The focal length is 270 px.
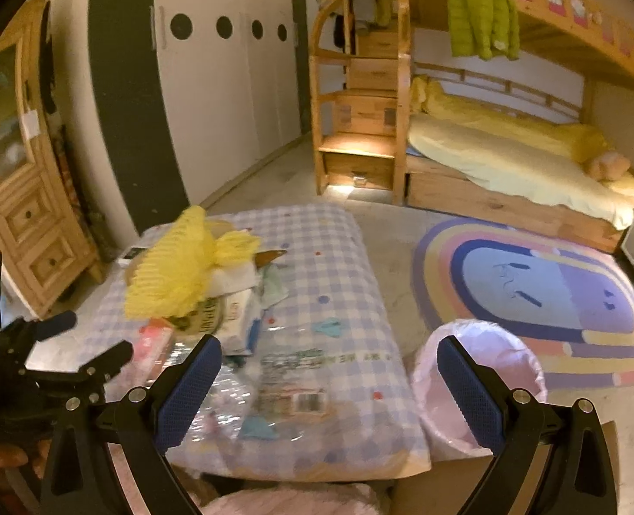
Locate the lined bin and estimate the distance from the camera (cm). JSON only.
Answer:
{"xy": [512, 363], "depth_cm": 40.8}

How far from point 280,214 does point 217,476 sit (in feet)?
1.501

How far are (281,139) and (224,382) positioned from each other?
225.7 centimetres

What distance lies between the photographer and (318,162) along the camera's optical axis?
1.435 m

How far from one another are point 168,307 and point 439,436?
1.308 feet

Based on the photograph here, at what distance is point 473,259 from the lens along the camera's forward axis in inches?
39.70

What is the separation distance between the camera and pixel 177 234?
0.245 m

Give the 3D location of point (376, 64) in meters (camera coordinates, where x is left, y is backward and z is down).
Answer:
(-0.407, -1.512, -1.384)

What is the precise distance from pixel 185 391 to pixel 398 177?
4.544 feet

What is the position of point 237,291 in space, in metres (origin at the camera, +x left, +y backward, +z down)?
(0.090, -0.291, 0.038)

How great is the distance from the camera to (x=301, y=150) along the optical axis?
2287mm

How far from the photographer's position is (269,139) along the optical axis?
6.576 ft

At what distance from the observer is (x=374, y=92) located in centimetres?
148.3

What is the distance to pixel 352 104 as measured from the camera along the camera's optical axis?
1457 millimetres

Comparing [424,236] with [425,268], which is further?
[424,236]

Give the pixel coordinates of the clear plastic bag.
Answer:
(277, 382)

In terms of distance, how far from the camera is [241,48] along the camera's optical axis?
1.352 m

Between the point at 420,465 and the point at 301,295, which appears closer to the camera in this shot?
the point at 420,465
